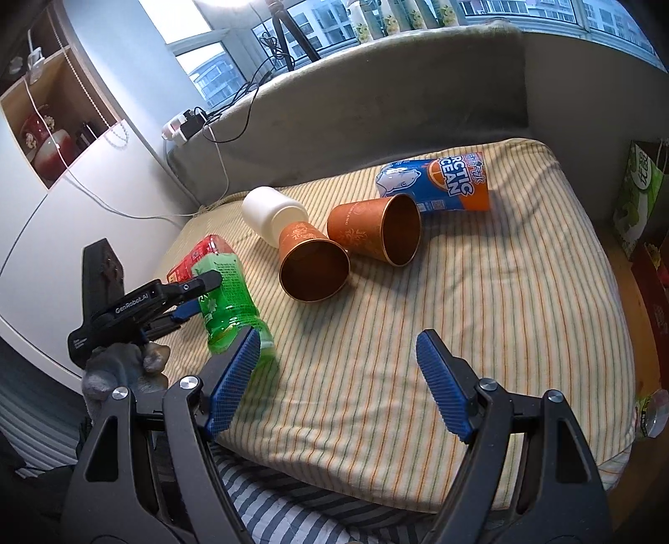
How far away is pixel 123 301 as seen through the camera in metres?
0.153

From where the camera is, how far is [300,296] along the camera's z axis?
26.6 cm

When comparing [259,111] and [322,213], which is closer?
[322,213]

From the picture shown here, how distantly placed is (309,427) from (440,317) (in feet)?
0.491

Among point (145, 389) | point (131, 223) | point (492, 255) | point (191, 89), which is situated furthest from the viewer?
point (191, 89)

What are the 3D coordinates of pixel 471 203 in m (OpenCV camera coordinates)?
(0.138, -0.062, 0.231)

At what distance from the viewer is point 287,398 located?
21.8cm

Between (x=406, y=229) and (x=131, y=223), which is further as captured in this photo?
(x=131, y=223)

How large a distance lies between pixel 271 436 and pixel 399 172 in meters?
0.295

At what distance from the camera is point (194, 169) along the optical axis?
574 mm

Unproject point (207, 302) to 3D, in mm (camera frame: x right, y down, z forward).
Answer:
(-126, 37, 229)

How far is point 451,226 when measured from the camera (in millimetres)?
263

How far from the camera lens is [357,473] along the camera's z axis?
14.9 cm

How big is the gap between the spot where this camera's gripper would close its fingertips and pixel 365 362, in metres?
0.099

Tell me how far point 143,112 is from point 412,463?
937 mm

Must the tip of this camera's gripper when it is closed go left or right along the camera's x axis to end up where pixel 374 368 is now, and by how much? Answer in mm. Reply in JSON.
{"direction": "right", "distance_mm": 32}

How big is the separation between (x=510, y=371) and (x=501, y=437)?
140 mm

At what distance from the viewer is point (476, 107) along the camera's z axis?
0.320 m

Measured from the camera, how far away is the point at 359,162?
463mm

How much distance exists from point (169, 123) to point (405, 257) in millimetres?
656

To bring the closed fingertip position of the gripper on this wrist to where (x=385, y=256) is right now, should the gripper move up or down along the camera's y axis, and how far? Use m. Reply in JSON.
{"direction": "up", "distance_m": 0.044}

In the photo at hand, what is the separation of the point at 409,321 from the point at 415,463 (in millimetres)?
123

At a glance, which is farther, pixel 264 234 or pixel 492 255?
pixel 264 234

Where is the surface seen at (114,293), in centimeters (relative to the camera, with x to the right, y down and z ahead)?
(-23.1, 3.0, 19.3)

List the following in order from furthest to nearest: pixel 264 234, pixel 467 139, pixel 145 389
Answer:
pixel 467 139
pixel 264 234
pixel 145 389

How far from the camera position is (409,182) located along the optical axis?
253 mm

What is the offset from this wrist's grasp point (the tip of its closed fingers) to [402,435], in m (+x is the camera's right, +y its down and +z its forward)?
(0.049, 0.092, 0.030)
